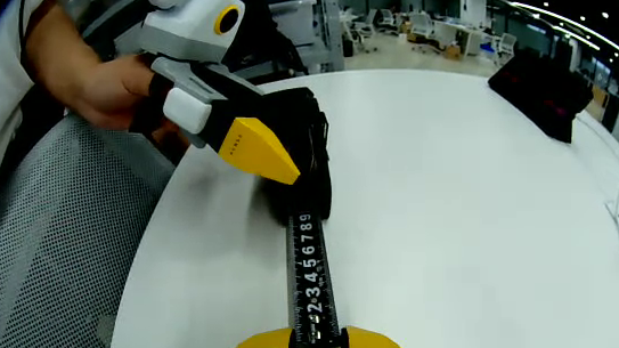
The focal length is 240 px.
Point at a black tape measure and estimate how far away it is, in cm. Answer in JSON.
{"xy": [314, 323], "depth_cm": 11.2}
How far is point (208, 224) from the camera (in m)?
0.19
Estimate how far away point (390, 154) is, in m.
0.23
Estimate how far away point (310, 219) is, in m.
0.17
